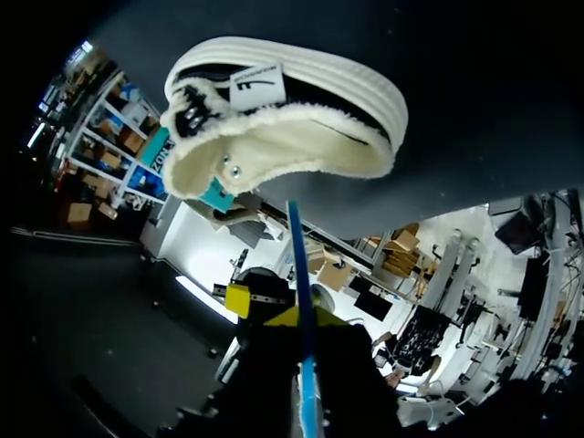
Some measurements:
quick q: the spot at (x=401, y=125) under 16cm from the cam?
Yes

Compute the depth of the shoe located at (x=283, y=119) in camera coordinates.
9cm

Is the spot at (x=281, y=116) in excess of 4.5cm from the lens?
Yes

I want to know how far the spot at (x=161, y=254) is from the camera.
329cm

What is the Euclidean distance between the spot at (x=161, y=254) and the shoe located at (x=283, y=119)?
449cm

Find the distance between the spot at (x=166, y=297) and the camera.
302cm

